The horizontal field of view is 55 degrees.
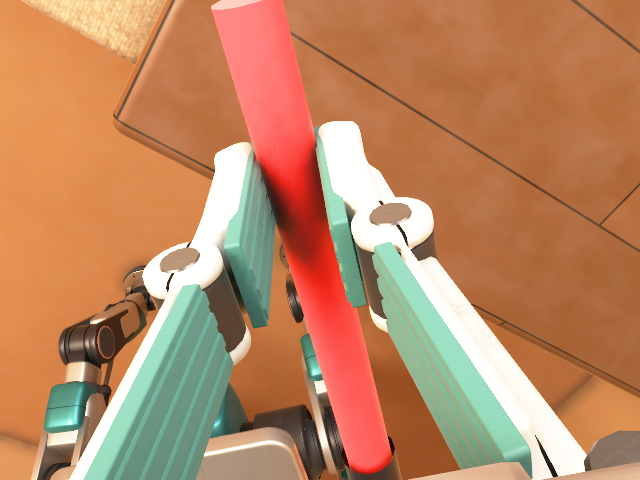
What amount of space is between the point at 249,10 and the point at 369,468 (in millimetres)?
173

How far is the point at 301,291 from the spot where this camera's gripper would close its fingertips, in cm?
3.6

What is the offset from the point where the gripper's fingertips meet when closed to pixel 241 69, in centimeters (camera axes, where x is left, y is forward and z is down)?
(1.3, -1.8, -3.0)

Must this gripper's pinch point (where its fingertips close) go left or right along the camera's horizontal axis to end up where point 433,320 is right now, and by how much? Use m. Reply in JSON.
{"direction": "right", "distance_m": 0.025}

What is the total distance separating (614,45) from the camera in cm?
51.1

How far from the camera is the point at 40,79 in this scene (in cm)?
101.6

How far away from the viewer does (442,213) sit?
0.588 m

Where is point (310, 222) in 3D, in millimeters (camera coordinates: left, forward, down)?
(3, 177, -5)

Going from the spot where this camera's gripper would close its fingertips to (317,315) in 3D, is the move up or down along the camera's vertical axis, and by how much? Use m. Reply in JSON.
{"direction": "down", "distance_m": 0.037}

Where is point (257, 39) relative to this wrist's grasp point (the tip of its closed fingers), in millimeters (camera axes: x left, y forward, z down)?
(8, -23, -36)

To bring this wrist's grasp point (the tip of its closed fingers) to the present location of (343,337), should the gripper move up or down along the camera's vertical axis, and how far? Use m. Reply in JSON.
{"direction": "down", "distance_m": 0.044}

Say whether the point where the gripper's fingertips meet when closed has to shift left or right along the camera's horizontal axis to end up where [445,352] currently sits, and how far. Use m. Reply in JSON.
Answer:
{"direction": "right", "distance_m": 0.025}

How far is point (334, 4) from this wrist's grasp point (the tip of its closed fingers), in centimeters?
35.6

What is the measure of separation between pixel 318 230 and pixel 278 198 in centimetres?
1.5

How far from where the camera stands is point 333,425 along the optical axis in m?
0.812

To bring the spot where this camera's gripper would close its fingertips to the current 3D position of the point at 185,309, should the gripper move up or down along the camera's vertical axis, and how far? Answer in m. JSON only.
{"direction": "down", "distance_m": 0.025}

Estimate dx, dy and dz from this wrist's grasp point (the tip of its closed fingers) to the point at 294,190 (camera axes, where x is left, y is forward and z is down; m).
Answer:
(0.000, -0.001, -0.001)

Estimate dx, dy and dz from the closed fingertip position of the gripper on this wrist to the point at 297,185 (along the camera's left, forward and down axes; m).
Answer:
(-0.001, -0.001, -0.003)

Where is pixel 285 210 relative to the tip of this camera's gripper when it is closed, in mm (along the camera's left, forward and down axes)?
(3, 4, 4)
